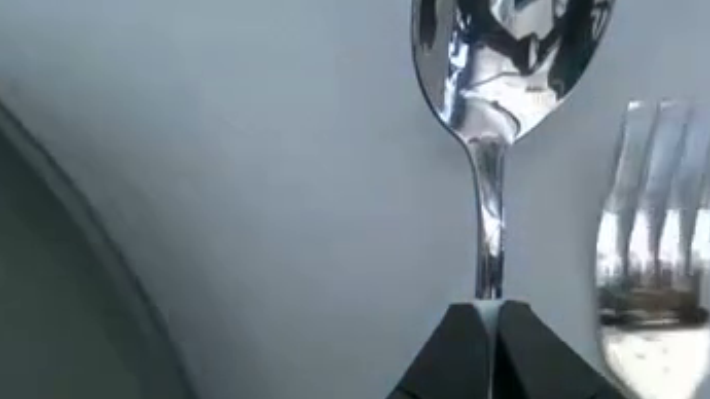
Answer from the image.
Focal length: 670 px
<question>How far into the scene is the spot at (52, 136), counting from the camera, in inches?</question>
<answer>about 4.9 in</answer>
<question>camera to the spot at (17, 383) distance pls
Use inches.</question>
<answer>about 4.7 in</answer>
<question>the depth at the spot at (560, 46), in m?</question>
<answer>about 0.104 m</answer>
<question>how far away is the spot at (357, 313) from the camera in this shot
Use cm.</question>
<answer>about 11.4 cm</answer>
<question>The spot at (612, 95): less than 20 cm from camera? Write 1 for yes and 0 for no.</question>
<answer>1</answer>
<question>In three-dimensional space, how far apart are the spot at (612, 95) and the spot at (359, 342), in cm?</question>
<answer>about 6.1 cm</answer>
